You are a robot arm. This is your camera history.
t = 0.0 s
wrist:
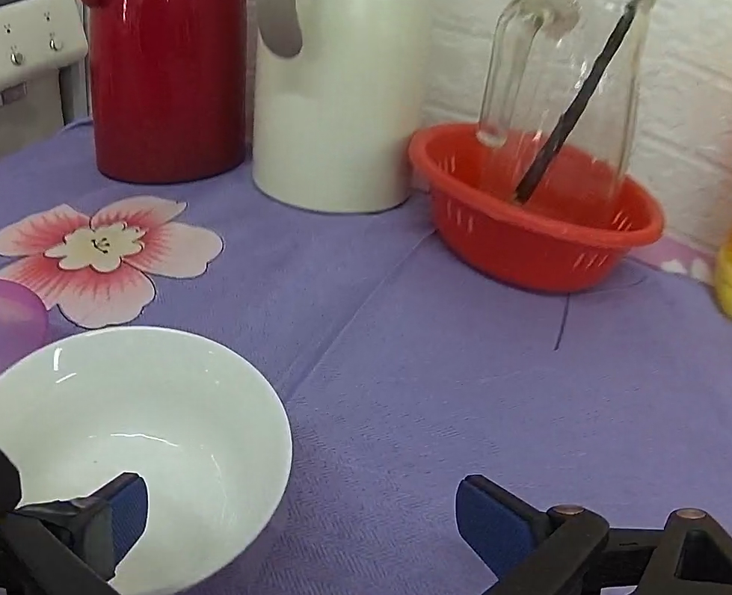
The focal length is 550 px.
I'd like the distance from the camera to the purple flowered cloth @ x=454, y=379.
27.2 cm

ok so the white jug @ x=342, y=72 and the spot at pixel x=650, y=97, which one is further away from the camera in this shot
The spot at pixel x=650, y=97

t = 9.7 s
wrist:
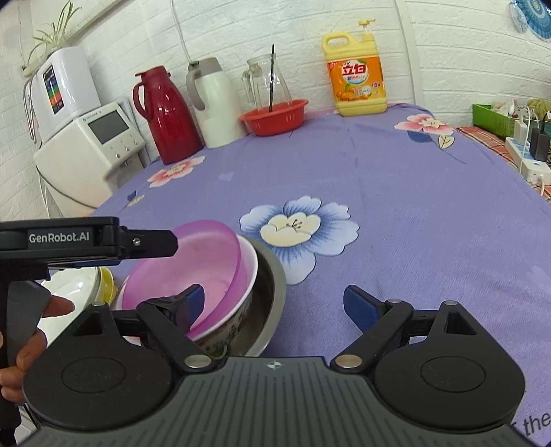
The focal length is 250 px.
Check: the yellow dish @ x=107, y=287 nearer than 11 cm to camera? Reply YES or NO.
NO

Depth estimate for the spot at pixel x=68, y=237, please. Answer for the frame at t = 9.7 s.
9.6 cm

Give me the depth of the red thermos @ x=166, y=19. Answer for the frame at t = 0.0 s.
36.1 cm

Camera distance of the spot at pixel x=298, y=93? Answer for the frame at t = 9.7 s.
69.3 cm

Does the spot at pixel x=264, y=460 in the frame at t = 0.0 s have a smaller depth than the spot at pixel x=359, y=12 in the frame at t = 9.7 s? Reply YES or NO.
YES

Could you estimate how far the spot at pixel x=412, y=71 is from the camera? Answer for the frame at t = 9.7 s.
58.1 cm

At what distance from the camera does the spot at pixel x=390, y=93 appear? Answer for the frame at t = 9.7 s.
64.2 cm

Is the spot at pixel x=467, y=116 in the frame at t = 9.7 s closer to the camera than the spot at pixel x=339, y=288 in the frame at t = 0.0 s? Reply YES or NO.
NO

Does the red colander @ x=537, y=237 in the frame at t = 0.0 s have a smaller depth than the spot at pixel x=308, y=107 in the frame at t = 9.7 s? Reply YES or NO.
YES

